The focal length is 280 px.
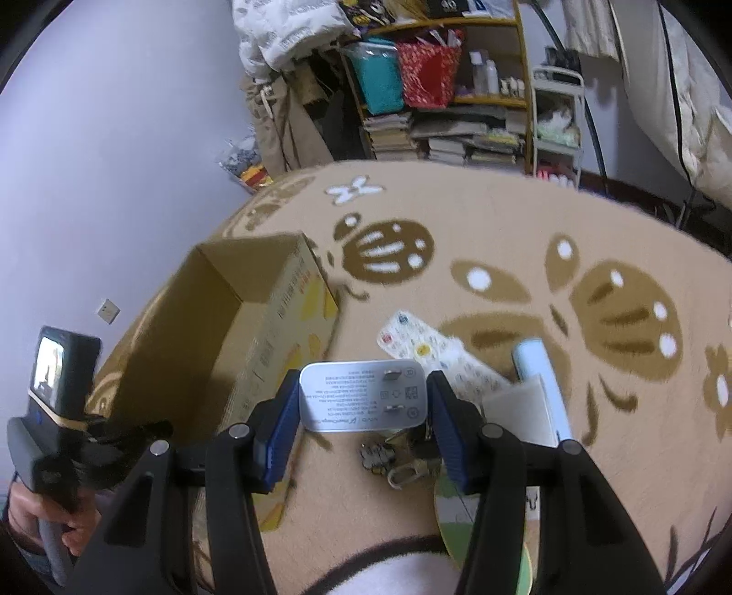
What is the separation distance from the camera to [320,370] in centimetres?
11.0

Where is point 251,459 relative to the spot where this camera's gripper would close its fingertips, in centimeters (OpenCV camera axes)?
(-3.3, 0.8, -6.2)

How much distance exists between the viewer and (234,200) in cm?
122.6

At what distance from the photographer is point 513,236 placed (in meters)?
0.307

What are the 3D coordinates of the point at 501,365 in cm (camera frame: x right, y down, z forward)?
(12.2, 5.5, 22.7)

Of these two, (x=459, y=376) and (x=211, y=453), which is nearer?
(x=211, y=453)

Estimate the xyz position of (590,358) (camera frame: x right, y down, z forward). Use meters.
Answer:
(0.211, 0.050, 0.197)

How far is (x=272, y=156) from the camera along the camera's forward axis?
1074 millimetres

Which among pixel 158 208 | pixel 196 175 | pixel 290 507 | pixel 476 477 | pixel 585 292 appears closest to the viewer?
pixel 476 477

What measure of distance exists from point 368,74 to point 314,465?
112.0 centimetres

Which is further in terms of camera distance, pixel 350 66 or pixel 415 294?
pixel 350 66

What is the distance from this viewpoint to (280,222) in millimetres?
458

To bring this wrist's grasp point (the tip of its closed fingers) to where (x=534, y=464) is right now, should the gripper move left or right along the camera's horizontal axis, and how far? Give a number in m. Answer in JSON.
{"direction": "right", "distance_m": 0.049}

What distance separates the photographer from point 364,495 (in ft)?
0.626

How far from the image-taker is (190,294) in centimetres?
26.1

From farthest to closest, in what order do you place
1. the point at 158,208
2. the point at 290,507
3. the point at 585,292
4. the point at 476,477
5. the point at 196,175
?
the point at 196,175
the point at 158,208
the point at 585,292
the point at 290,507
the point at 476,477

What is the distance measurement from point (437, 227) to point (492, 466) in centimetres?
32.7

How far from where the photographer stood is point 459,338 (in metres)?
0.254

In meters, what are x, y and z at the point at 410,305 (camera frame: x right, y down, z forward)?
(0.048, 0.001, 0.288)

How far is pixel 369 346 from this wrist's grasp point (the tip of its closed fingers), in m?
0.144

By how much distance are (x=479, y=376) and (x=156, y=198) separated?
131.3 cm

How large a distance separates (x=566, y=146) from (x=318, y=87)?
1003 mm

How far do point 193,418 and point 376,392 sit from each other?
0.268 metres

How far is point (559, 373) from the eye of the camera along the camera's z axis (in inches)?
7.95

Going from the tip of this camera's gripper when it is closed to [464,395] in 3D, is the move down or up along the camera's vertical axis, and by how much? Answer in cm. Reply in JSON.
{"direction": "down", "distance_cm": 3.6}

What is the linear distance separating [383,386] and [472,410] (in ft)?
0.118
